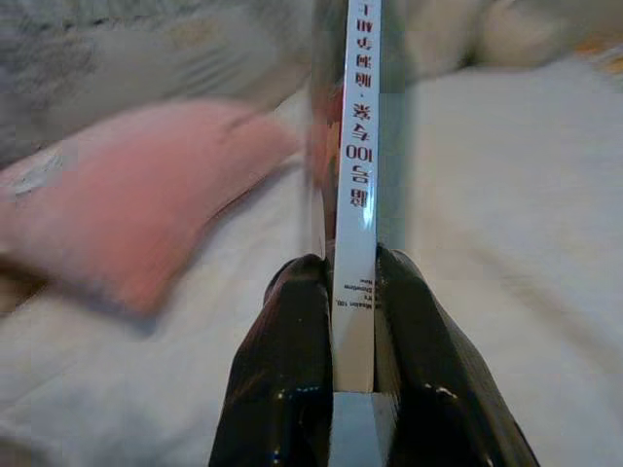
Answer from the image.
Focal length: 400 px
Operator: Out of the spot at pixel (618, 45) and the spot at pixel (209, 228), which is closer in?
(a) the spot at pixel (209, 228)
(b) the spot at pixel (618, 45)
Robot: (a)
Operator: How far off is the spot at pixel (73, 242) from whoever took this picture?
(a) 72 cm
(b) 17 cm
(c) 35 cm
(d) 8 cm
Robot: (c)
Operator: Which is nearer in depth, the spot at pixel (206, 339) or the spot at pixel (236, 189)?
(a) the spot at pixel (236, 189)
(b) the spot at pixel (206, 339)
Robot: (b)
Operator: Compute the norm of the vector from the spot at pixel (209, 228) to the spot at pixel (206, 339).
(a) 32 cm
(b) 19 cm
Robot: (b)
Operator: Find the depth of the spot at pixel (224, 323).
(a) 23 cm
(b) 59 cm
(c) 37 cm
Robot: (c)
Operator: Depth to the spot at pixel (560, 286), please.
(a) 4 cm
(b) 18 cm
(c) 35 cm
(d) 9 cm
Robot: (c)
